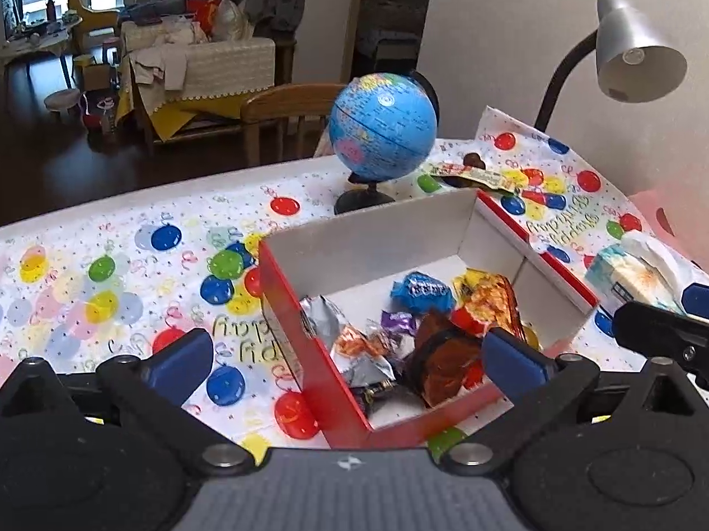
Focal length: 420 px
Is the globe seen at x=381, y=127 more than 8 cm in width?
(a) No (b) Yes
b
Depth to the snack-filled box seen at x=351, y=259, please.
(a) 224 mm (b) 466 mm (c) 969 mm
b
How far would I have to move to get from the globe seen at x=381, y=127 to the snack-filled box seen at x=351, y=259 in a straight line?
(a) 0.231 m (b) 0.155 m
b
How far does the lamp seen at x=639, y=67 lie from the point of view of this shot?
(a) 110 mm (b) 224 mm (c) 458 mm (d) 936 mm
c
